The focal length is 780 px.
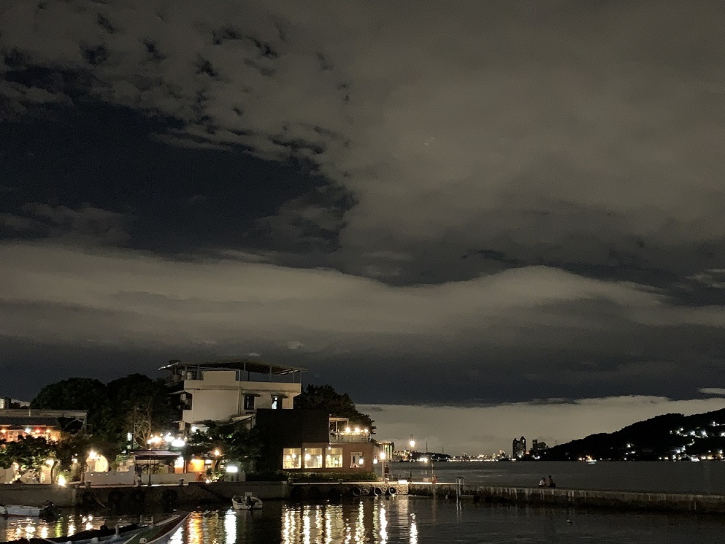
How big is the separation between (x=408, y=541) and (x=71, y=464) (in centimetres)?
4052

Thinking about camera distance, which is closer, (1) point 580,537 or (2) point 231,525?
(1) point 580,537

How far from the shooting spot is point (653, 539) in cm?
4469

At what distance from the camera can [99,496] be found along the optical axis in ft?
234

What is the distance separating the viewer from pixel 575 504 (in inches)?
2689

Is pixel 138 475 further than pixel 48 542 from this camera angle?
Yes

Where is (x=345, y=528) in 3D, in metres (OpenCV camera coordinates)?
(-1.12, 17.98, 54.47)

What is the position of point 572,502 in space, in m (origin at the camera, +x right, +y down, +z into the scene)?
(18.92, 20.81, 68.75)

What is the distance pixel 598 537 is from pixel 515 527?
28.5 feet

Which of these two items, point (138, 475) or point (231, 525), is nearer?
point (231, 525)

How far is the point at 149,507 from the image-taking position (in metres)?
72.6

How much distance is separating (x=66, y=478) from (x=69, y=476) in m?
0.63

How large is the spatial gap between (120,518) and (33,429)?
18.8 metres

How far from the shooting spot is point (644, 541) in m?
43.7

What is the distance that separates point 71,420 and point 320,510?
27838mm

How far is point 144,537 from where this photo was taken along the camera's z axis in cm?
3656

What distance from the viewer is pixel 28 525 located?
57.2m

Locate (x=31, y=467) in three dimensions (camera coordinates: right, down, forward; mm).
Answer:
(-29480, 17607, 71766)

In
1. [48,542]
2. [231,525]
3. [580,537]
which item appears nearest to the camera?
[48,542]

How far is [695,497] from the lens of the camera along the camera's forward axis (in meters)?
59.6

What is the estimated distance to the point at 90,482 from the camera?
74601 millimetres

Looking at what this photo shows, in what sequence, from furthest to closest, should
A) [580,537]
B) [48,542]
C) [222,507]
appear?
[222,507]
[580,537]
[48,542]

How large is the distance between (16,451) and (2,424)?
17.4ft
